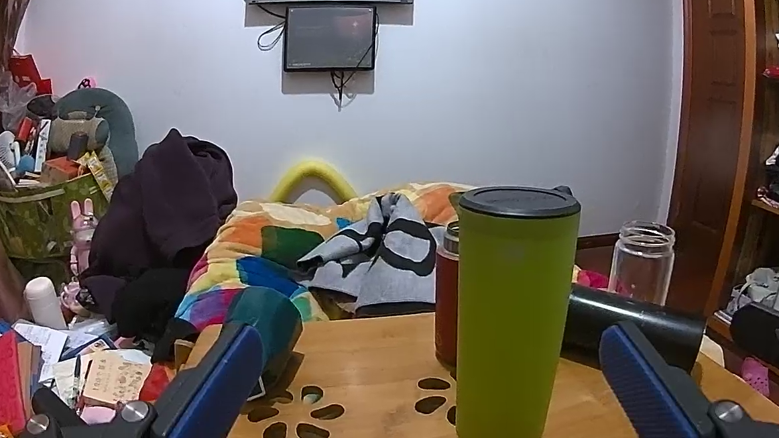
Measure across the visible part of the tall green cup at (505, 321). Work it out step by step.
Real size ≈ 5.8 cm
Endpoints: (458, 321), (565, 322)
Size in the image = √((565 - 458)² + (322 - 321)²) = 107 px
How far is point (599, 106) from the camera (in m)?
2.142
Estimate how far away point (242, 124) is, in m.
1.680
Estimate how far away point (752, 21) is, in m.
1.054
